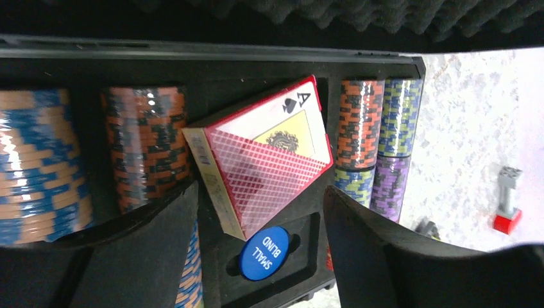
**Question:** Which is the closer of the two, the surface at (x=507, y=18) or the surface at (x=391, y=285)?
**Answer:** surface at (x=391, y=285)

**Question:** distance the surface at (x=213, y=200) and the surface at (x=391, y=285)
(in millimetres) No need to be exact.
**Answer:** 114

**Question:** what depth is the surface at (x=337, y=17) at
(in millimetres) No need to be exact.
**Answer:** 171

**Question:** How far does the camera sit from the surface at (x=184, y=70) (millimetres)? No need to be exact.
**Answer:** 144

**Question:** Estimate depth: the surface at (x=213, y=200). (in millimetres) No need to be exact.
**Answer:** 160

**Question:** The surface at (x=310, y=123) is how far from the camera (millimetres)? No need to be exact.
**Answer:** 180

